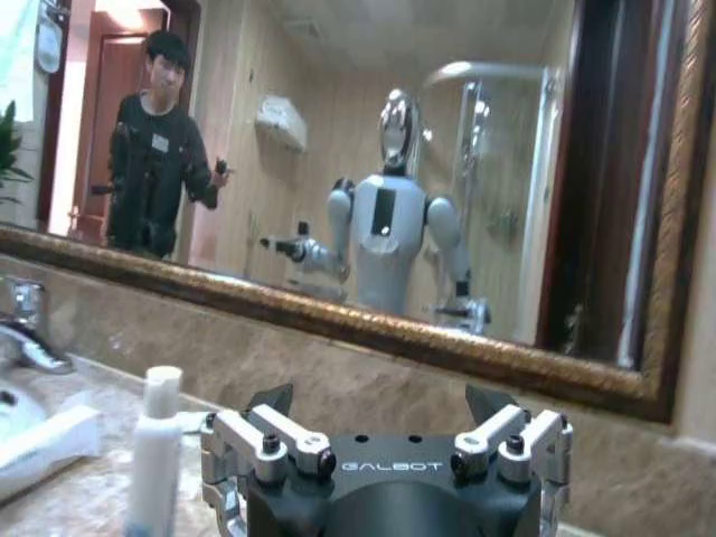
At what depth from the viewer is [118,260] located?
0.697 m

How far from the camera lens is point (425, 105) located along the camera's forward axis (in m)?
2.524

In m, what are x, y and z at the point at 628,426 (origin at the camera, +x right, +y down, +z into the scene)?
(0.371, 0.156, 0.500)

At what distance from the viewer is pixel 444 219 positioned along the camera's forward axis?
1.356 m

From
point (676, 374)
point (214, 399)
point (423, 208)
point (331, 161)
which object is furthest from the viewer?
point (331, 161)

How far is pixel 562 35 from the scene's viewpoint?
2098mm

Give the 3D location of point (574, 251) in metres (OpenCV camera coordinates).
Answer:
(0.878, -0.077, 1.484)

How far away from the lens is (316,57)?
10.340ft

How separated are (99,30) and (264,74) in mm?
1061

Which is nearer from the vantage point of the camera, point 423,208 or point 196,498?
point 196,498

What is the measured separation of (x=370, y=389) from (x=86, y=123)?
8.348 feet

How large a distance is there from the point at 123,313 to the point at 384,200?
0.907 metres

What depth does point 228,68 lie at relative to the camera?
2367mm

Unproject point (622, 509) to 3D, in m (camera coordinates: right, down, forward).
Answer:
(0.357, 0.238, 0.491)

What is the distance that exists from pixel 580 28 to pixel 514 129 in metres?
0.897

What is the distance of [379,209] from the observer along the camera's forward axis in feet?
4.530

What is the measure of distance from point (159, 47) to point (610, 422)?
1941 millimetres

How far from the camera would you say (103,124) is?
2268mm

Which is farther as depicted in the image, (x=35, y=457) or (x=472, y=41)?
(x=472, y=41)

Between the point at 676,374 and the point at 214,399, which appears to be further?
the point at 214,399

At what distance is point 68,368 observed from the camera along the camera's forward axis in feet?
2.219

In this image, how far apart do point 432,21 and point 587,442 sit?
2.532m

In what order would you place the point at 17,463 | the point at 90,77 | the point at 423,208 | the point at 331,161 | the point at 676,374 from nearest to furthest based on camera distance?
the point at 17,463
the point at 676,374
the point at 423,208
the point at 90,77
the point at 331,161
